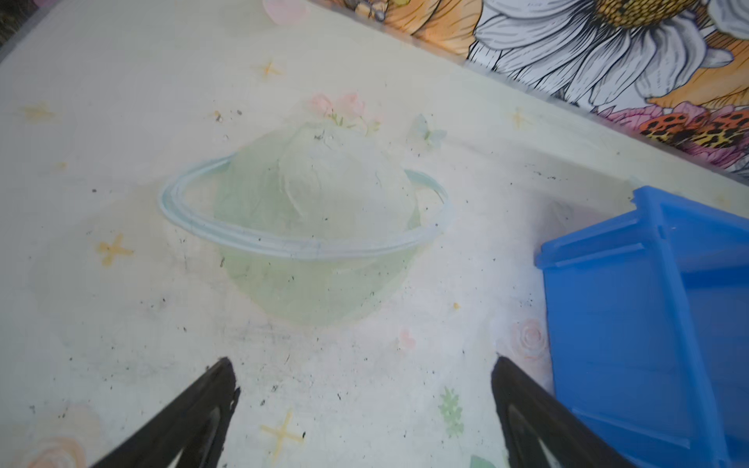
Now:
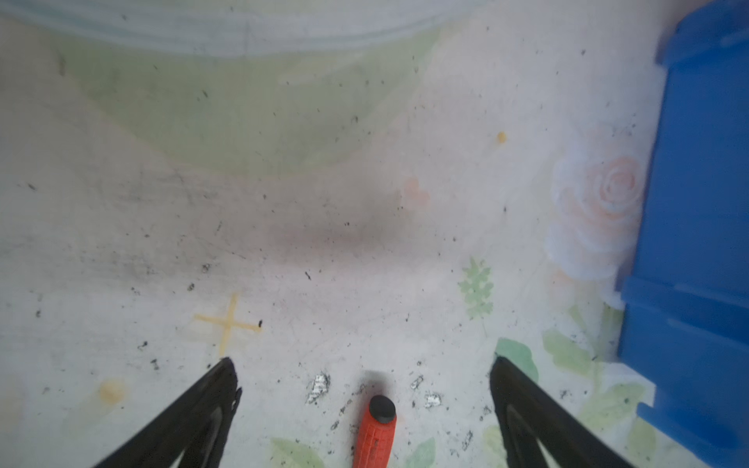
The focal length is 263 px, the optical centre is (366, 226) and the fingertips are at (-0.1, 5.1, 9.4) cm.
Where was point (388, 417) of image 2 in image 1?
out of view
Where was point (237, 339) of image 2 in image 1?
[286, 448]
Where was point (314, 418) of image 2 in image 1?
out of view
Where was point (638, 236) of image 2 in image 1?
[552, 373]
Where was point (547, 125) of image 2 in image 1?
[481, 299]
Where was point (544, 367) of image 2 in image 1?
out of view
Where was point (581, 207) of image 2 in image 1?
[511, 352]
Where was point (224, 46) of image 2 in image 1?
[306, 254]
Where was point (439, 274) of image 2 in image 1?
[425, 399]
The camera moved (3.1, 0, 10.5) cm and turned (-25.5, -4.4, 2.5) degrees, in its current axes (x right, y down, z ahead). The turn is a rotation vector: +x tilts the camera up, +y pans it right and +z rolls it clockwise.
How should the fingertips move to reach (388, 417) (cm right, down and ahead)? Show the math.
Same point in image 1: out of view, so can't triangulate
Estimated depth ≈ 13.7 cm
Right of the camera ≈ 1.2 cm
Down from the camera ≈ 9.4 cm
From the fingertips = (right, down, depth) - fingertips = (1.2, 9.4, 13.7) - (-0.1, 5.1, 9.4) = (1.3, 4.3, 4.3) cm
Between the fingers? no
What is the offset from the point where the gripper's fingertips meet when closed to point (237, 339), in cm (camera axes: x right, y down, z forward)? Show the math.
Same point in image 1: (286, 448)
Lens distortion: small
Without the rotation = (286, 448) rotated by (25.5, 4.4, -2.5) degrees = (327, 295)
Parallax in x = 327 - 237 = 90 px
Pixels from centre = 327 - 366 = -39 px
Depth = (focal length * move right - pixels from centre * move ahead) / parallax = (263 * 3.1 - (-39) * 10.5) / 90 = (815.3 - (-409.5)) / 90 = 1224.8 / 90 = 13.6 cm
Right of the camera ≈ -6.6 cm
Down from the camera ≈ 5.5 cm
From the fingertips = (right, down, depth) - fingertips = (-6.6, 5.5, 13.6) - (-0.1, 5.1, 9.4) = (-6.5, 0.4, 4.2) cm
Between the fingers? no
